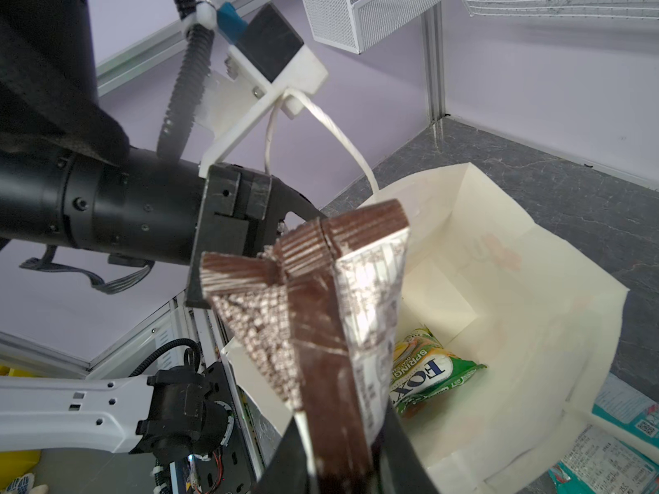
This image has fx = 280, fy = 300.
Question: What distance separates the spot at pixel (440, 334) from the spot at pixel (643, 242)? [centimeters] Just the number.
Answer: 32.3

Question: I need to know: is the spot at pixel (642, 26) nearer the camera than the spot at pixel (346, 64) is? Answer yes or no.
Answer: Yes

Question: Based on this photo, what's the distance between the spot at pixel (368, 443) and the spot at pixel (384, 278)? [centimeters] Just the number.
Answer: 3.5

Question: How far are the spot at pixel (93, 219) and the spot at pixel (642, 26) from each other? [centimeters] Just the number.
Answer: 64.3

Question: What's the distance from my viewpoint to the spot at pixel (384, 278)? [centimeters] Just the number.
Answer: 7.0

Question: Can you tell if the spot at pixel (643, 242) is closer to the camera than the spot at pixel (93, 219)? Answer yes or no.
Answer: No

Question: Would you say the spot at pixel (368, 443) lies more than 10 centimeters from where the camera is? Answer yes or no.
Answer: No

